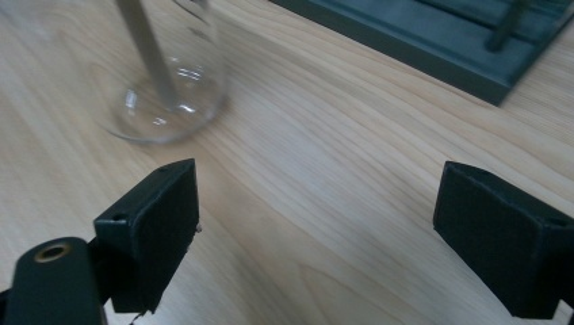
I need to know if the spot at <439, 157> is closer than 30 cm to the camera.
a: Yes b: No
a
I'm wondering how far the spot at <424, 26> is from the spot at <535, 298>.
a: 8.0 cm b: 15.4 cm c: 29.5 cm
b
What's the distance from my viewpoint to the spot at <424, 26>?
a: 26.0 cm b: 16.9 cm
b
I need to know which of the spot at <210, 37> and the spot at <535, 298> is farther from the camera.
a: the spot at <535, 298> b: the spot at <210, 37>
b
